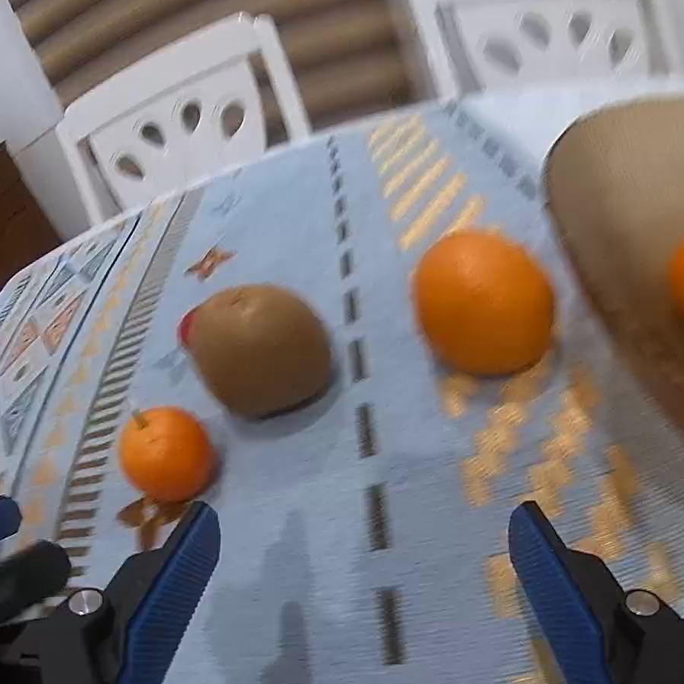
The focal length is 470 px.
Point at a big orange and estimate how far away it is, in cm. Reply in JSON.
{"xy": [484, 301], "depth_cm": 15.6}
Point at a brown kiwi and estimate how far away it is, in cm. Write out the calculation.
Position in the image: (255, 342)
Edges: (231, 288), (289, 407)
Size in the image = √((289 - 231)² + (407 - 288)²) = 132 px
Physical size ≈ 5.4 cm
Distance = focal length × physical size / size in the image = 470 × 5.4 / 132 = 19.2 cm
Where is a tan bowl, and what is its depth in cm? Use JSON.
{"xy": [646, 173], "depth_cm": 18.7}
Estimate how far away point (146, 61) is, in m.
0.484
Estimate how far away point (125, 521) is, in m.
0.195
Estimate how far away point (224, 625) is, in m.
0.150
